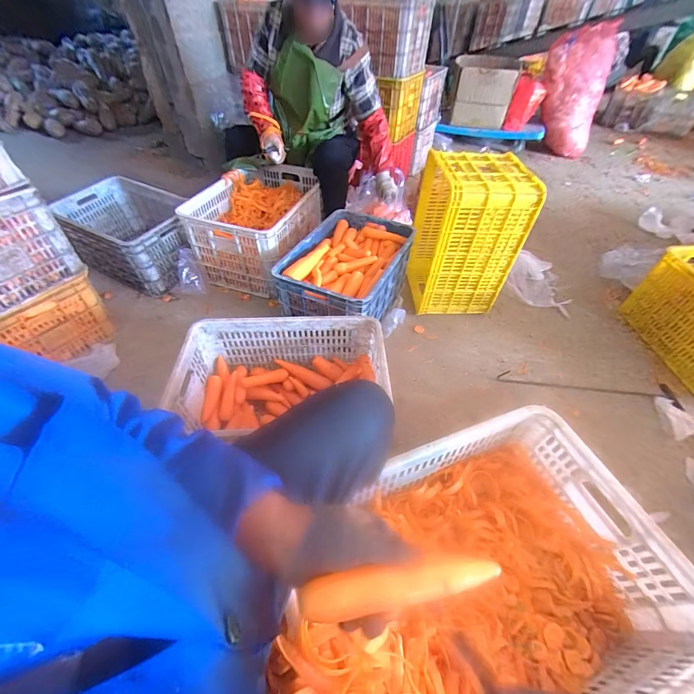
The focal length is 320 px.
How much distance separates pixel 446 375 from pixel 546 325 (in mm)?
553

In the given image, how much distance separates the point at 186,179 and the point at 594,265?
8.218 ft

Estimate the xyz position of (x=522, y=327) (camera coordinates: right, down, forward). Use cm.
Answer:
(73.5, -8.3, 134.8)

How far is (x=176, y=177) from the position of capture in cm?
222.6

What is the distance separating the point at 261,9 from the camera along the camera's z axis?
170.4 cm

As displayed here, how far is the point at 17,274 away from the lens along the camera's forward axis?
929mm

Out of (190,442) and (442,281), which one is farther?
(442,281)

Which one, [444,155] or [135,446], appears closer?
[135,446]

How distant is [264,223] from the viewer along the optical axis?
4.914ft

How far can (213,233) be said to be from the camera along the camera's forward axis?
125.8 cm

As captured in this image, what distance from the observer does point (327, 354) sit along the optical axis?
1019mm

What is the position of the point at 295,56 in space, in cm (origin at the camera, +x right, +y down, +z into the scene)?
(-22.2, -125.3, 138.8)

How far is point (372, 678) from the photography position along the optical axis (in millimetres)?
416

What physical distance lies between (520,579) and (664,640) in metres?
0.225

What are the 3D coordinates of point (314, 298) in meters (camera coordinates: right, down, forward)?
(-0.109, -0.160, 1.068)

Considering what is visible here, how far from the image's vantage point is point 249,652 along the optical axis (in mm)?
245

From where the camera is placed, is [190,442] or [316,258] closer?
[190,442]

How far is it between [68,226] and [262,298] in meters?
0.808

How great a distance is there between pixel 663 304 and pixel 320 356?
1340 millimetres

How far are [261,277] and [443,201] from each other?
80.3cm

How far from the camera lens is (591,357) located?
1.240 meters

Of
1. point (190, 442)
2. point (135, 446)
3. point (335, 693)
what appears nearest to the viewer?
point (135, 446)

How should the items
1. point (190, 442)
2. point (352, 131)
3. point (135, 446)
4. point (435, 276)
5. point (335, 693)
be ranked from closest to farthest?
point (135, 446), point (190, 442), point (335, 693), point (435, 276), point (352, 131)
